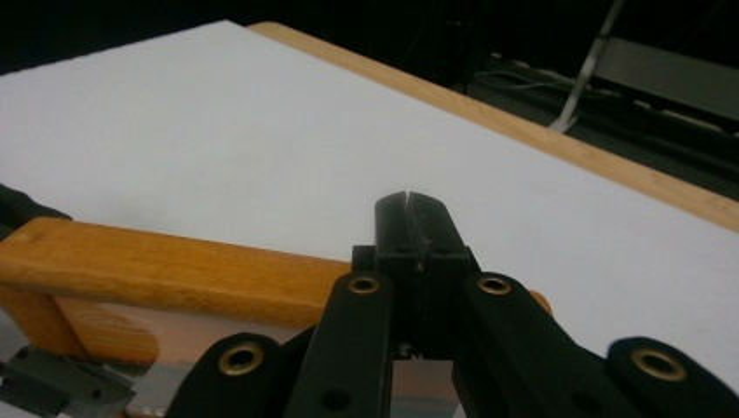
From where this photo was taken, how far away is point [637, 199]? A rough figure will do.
Approx. 345 millimetres.
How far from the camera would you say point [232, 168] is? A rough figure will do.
Approx. 341 millimetres.
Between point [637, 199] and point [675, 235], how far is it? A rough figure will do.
Approx. 45 millimetres.
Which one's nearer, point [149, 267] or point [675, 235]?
Point [149, 267].
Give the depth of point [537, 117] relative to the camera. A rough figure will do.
Approx. 1734 millimetres.
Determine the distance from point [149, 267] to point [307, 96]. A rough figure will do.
Approx. 370 millimetres.
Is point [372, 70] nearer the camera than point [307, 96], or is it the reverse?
Point [307, 96].
